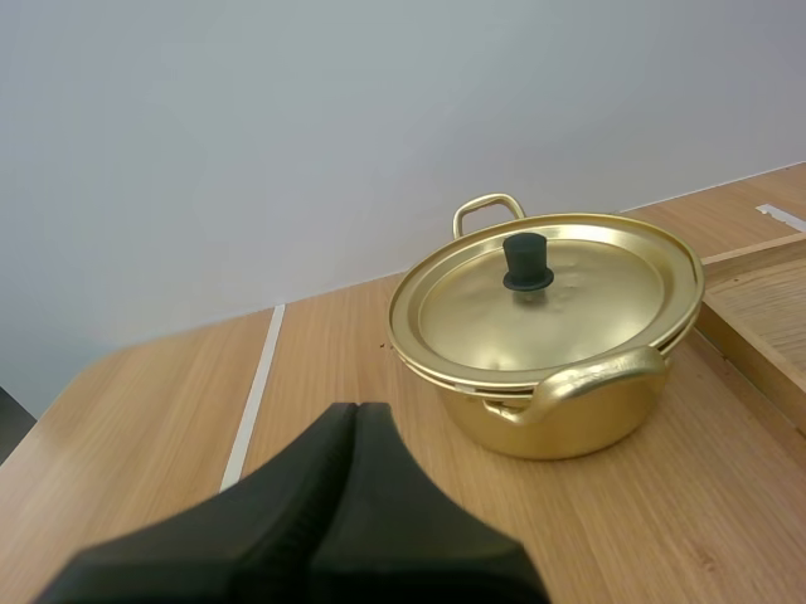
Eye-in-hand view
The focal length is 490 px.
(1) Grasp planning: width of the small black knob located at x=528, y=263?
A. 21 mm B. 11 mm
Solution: A
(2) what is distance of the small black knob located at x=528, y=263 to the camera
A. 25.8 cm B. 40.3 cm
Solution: A
